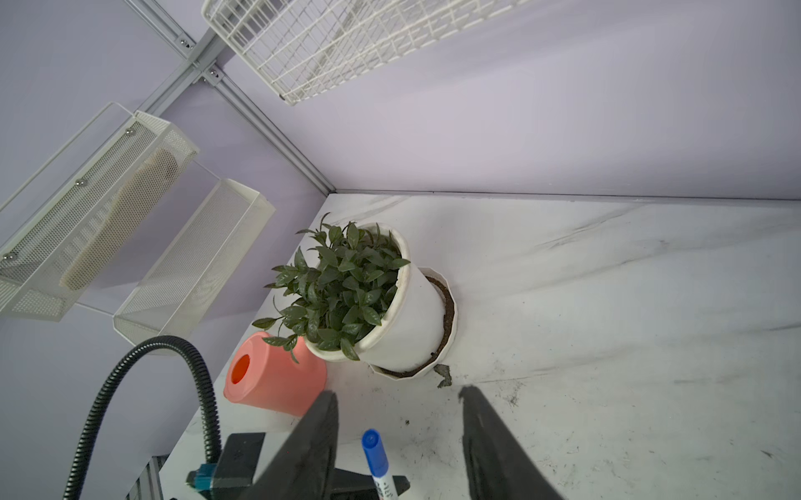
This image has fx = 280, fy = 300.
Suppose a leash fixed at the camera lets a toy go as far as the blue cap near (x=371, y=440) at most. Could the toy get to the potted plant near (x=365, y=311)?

no

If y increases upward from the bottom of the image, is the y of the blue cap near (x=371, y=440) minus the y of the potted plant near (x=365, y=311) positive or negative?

negative

